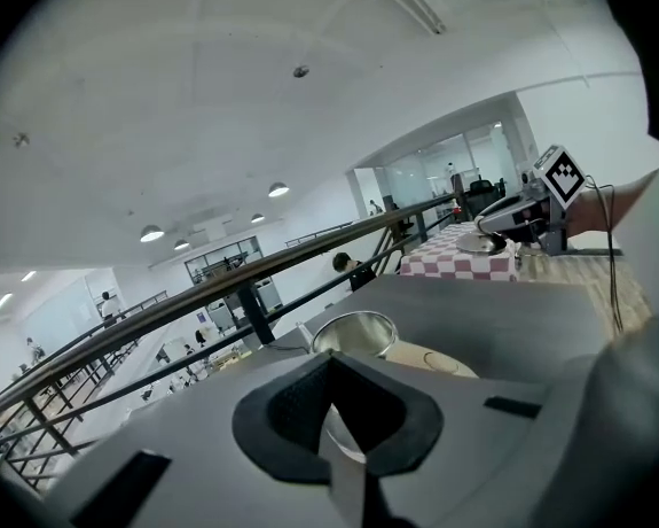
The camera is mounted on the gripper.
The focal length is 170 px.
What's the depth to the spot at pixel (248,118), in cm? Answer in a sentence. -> The distance from the camera to the spot at pixel (248,118) is 244.9 cm.
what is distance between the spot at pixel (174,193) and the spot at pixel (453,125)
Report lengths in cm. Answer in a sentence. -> Measured in 3D, the distance from the spot at pixel (174,193) to the spot at pixel (453,125) is 634.7 cm.
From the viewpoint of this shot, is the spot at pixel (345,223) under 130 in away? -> no
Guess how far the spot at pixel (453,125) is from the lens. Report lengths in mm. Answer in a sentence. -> The estimated depth of the spot at pixel (453,125) from the camera is 2262 mm.
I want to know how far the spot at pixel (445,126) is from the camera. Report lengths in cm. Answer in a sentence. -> From where the picture was taken, the spot at pixel (445,126) is about 230.2 cm away.
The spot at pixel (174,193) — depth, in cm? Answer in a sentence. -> The z-distance from the camera to the spot at pixel (174,193) is 335.4 cm.
